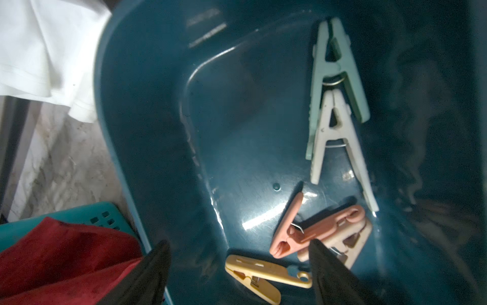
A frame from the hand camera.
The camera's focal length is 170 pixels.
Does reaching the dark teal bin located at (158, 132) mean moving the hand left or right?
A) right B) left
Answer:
B
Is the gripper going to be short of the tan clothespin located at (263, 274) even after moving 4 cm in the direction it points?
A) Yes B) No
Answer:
B
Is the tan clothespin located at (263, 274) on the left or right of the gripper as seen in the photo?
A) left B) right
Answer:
B
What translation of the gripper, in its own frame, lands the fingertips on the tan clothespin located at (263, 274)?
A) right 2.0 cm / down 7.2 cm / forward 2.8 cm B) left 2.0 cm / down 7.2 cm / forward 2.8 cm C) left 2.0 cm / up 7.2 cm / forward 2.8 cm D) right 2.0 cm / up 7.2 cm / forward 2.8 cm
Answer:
A
